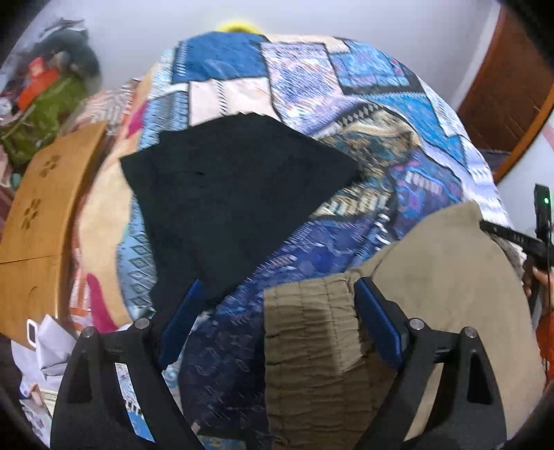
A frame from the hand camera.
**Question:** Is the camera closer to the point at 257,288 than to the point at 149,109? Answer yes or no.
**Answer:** Yes.

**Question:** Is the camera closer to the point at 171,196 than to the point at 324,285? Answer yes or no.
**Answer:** No.

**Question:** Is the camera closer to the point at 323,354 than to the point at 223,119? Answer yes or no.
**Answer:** Yes.

